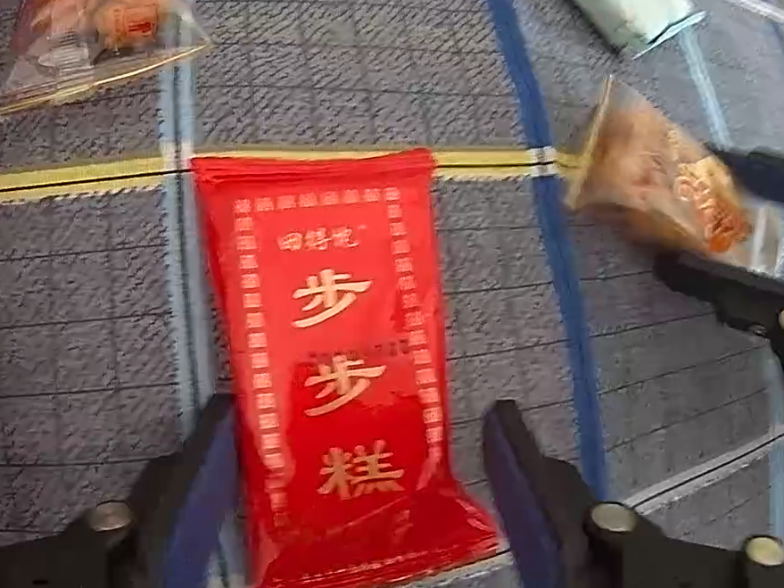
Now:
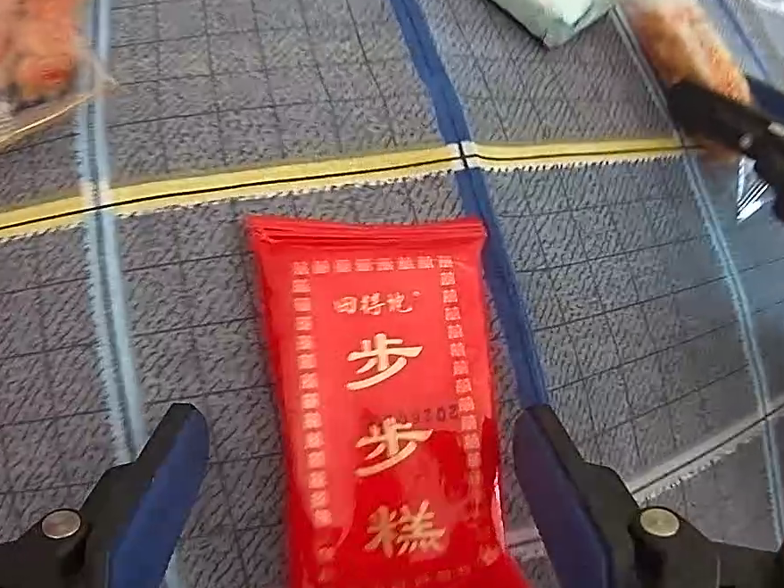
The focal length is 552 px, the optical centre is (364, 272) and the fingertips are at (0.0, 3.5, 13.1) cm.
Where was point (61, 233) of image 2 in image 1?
[137, 195]
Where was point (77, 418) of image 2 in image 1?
[142, 391]
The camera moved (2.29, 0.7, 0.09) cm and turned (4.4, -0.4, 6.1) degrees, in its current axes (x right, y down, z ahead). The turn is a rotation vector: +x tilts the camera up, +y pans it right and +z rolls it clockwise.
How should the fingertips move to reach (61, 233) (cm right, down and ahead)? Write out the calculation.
Match in image 1: (137, 195)
Lens distortion: too large to triangulate
Estimated depth ≈ 13.1 cm
Right of the camera ≈ -8.1 cm
Down from the camera ≈ -1.0 cm
Offset = (right, down, depth) - fingertips = (-8.1, -1.0, 13.1) - (0.0, 3.5, 13.1) = (-8.1, -4.5, 0.0) cm
Between the fingers? no
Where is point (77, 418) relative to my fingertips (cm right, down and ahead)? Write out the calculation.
Match in image 1: (142, 391)
Lens distortion: too large to triangulate
Estimated depth ≈ 11.9 cm
Right of the camera ≈ -7.1 cm
Down from the camera ≈ 3.6 cm
Offset = (right, down, depth) - fingertips = (-7.1, 3.6, 11.9) - (0.0, 3.5, 13.1) = (-7.1, 0.1, -1.2) cm
Between the fingers? no
